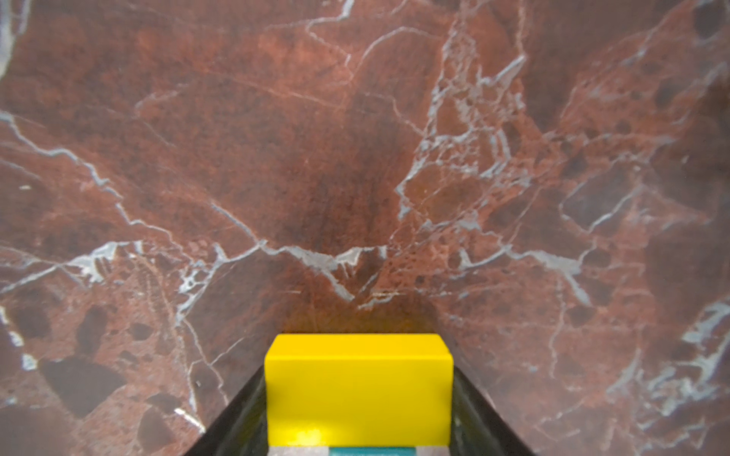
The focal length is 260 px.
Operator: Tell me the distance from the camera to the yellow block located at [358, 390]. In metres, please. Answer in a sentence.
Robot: The camera is separated from the yellow block located at [358, 390] by 0.081 m.
